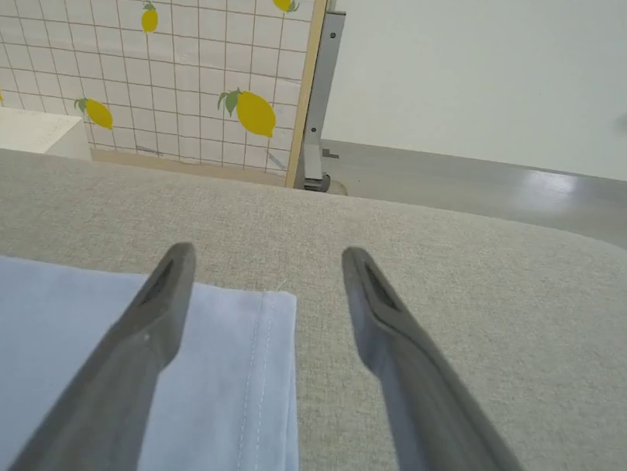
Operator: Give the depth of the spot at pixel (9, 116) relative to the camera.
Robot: 717 mm.
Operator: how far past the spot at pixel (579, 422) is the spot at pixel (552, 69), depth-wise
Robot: 696 mm.
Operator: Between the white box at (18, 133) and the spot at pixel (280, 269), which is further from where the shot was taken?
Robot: The white box at (18, 133).
